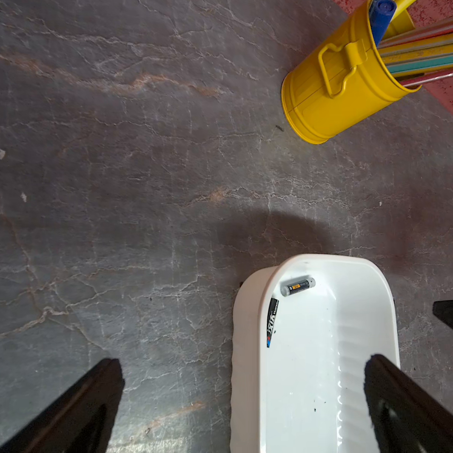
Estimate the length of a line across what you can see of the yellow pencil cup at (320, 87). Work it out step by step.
Physical size: about 10.9 cm
Edge pixels: (283, 110), (378, 53)
Apparent size = sqrt((378 - 283)^2 + (110 - 53)^2) = 111 px
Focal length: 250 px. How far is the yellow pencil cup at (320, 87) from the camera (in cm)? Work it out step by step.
Distance = focal length * physical size / apparent size = 250 * 10.9 / 111 = 24.5 cm
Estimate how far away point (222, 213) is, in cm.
24.4
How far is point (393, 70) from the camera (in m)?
0.247
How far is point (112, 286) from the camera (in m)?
0.188
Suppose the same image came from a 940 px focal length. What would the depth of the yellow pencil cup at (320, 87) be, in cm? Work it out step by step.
Distance = focal length * physical size / apparent size = 940 * 10.9 / 111 = 92.3 cm
